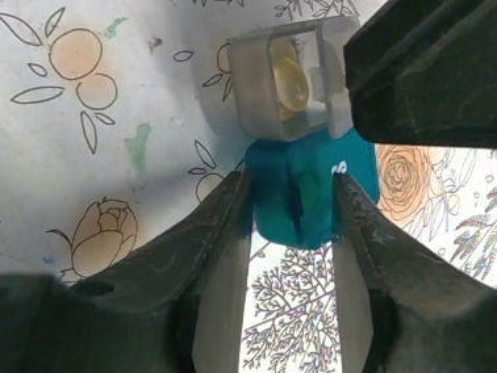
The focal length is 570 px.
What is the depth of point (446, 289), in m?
0.075
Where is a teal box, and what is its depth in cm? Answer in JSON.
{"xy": [292, 167], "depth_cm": 14.2}
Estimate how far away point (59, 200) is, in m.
0.127
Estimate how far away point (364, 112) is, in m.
0.112
